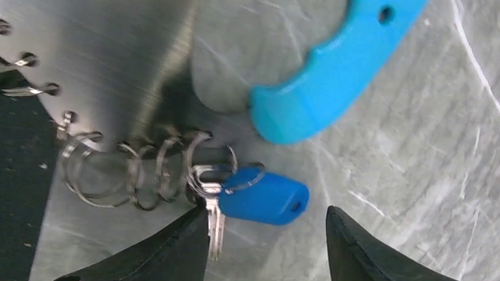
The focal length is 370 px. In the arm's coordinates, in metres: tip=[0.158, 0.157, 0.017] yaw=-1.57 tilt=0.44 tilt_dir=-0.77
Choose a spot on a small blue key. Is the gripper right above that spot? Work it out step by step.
Small blue key: pixel (277, 198)
Spot straight below the gripper: (264, 211)
Error right in the picture ≈ 0.005 m
Error up in the picture ≈ 0.005 m
Picture right, in the arm's axes = (cos(yaw), sin(yaw)) = (cos(-1.57), sin(-1.57)) = (0.001, -1.000)
Picture up, in the arm's axes = (-sin(yaw), cos(yaw)) = (1.000, 0.001)
Move = error right × picture right + error up × picture up = 0.005 × (0.001, -1.000) + 0.005 × (1.000, 0.001) = (0.005, -0.005) m
Target = tip + move = (0.158, 0.157) + (0.005, -0.005) = (0.163, 0.152) m
Distance to move = √(0.005² + (-0.005)²) = 0.007 m
Lined up (within 0.02 m)? 0.007 < 0.02, so yes
